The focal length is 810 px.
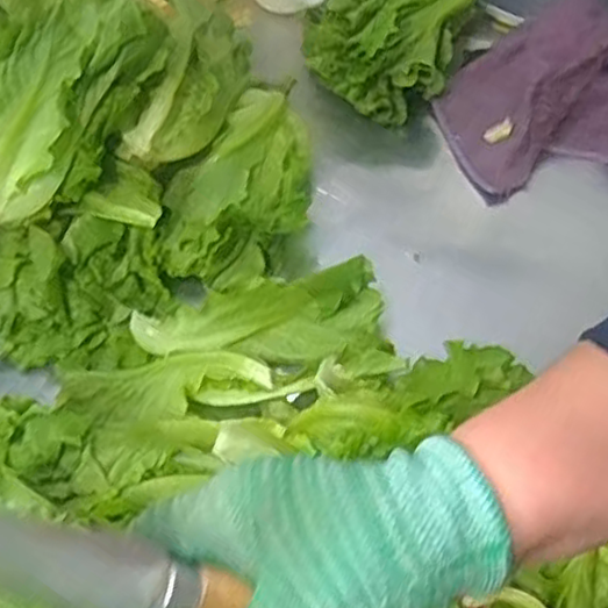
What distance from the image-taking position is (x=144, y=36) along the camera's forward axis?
55.6 centimetres

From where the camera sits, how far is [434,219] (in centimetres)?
125.7

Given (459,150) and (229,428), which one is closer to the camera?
(229,428)

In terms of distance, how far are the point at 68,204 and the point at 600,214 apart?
82.1 centimetres

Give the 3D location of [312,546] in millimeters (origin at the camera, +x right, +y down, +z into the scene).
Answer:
(3, 74, 248)

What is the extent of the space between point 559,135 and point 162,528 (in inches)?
20.47

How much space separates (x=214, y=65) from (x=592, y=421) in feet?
1.47

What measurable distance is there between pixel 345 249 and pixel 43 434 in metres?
0.94

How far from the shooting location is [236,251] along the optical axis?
59.0 cm

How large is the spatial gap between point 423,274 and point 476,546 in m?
1.09

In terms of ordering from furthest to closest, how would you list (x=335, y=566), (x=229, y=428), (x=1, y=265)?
1. (x=1, y=265)
2. (x=229, y=428)
3. (x=335, y=566)

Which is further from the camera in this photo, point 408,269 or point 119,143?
point 408,269

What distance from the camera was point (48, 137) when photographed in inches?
21.08

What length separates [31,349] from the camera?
0.56 metres

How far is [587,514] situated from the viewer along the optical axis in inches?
10.82

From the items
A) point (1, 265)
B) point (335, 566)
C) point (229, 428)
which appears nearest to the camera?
point (335, 566)

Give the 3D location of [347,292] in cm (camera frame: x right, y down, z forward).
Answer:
(3.0, -0.8, 56.3)

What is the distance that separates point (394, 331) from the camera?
1.37 m

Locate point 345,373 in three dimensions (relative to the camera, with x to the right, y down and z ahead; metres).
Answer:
(0.027, 0.044, 0.513)

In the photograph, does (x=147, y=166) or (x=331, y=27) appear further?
(x=331, y=27)

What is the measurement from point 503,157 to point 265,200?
20.2cm

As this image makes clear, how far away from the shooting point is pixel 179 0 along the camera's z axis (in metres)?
0.66

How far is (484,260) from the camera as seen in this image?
127.3 cm
